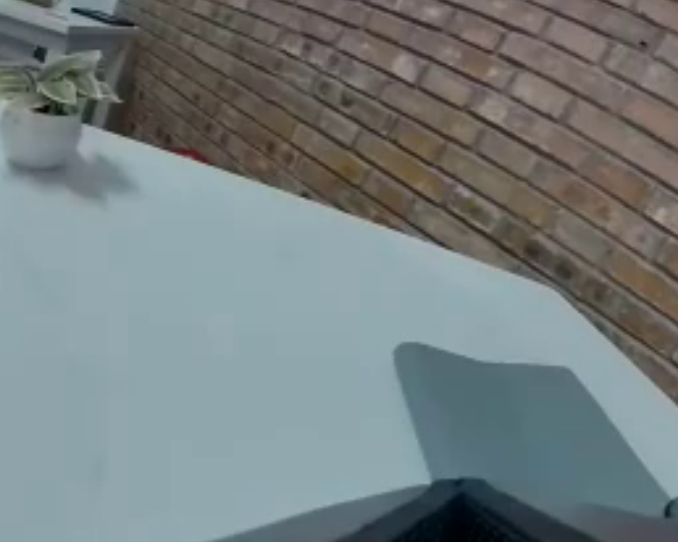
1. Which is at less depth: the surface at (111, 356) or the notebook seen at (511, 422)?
surface at (111, 356)
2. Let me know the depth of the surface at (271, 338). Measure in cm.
23.1
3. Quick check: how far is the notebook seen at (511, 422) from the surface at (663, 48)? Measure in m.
0.642
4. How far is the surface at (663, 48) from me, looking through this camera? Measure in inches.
17.5
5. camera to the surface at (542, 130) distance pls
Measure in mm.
586
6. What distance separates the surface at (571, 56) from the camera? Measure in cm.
54.0
